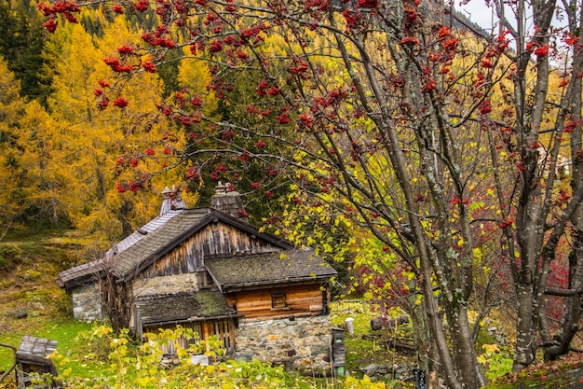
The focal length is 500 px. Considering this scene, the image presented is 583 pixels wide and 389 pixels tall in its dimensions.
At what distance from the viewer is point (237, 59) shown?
4887 millimetres

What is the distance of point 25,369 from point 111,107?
21083mm

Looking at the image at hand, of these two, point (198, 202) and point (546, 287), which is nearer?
point (546, 287)

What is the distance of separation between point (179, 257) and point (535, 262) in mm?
15478

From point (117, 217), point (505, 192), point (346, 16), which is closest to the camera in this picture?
point (346, 16)

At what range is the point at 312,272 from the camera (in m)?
16.9

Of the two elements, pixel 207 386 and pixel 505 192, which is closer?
pixel 207 386

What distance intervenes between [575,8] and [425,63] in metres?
1.19

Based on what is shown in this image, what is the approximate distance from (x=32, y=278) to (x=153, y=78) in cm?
1196

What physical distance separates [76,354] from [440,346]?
1407 centimetres

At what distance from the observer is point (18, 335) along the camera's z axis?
17.4m

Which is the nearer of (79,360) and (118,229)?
(79,360)

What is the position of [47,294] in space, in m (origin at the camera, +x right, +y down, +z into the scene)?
(-11.45, 4.67, 23.48)

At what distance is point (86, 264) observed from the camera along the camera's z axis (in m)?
22.8

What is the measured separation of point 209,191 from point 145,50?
27.3 m

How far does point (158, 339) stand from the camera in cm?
545

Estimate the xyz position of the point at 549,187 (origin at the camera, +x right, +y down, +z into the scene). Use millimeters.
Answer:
(2048, -52, 3973)

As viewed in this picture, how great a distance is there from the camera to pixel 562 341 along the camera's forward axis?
11.7ft

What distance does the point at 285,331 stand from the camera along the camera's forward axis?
677 inches

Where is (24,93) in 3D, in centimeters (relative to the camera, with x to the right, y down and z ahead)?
(-1919, -723, 3606)

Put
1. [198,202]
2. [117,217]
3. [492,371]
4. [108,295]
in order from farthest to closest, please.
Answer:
1. [198,202]
2. [117,217]
3. [108,295]
4. [492,371]

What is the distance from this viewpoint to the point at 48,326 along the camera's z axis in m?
19.3

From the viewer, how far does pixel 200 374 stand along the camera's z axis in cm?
715
